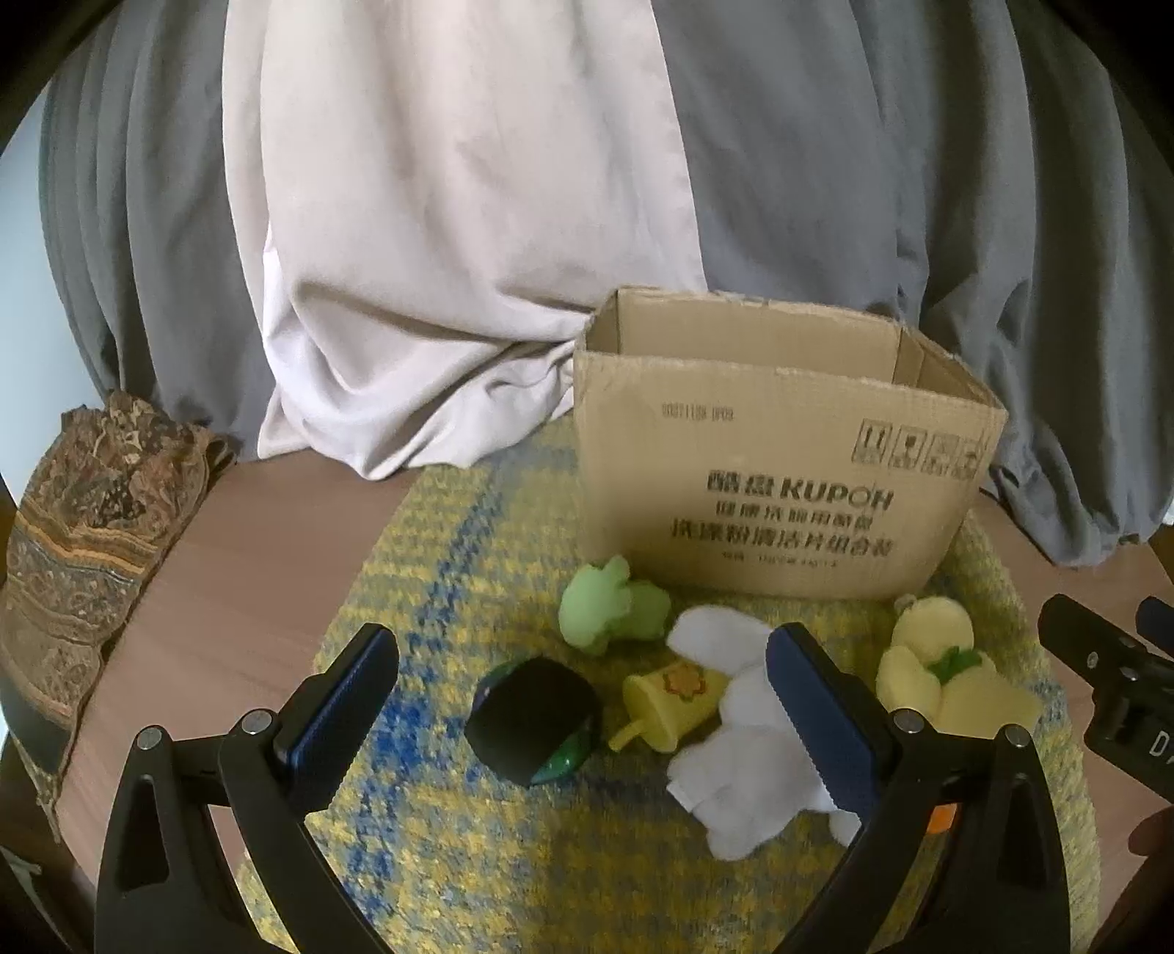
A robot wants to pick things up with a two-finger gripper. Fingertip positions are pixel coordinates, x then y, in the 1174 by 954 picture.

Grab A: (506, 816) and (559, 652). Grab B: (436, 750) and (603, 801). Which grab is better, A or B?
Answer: A

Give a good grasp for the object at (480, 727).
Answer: [[453, 762], [619, 693]]

